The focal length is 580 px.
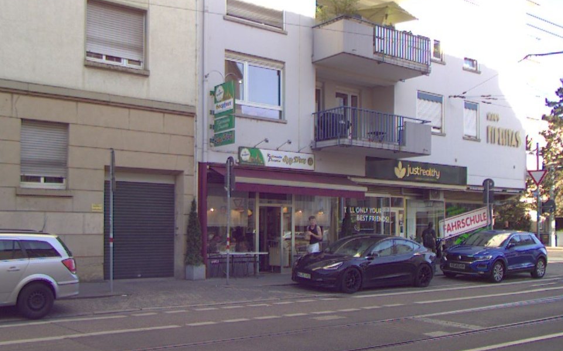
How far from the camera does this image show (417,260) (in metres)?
16.7

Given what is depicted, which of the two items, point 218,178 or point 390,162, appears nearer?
point 218,178

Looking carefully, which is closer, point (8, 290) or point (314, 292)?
point (8, 290)

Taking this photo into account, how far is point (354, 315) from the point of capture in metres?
9.63

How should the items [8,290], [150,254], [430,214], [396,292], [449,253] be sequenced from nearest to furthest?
[8,290]
[396,292]
[150,254]
[449,253]
[430,214]

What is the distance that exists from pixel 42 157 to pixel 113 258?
3214 mm

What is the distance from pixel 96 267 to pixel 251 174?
517 cm

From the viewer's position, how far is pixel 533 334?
808 centimetres

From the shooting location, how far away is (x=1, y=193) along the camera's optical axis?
1308 centimetres

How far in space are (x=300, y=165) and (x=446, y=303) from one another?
8.57m

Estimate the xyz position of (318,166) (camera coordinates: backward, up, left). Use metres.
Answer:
(-19.70, 0.28, -1.19)

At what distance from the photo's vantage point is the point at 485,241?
743 inches

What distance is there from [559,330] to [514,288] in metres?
6.10

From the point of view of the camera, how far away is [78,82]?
14.5m

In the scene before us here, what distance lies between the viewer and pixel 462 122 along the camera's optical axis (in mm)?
25108

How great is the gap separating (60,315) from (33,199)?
488 cm

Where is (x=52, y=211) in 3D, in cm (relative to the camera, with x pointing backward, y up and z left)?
(-1379, -85, 569)

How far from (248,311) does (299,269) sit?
4990mm

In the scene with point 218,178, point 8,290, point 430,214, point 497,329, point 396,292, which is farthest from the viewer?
point 430,214

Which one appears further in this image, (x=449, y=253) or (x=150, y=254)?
(x=449, y=253)

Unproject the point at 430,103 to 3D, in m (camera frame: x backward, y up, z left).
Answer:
(-23.80, 2.70, -5.82)

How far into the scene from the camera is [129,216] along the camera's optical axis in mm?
15508

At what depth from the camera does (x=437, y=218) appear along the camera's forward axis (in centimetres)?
2617
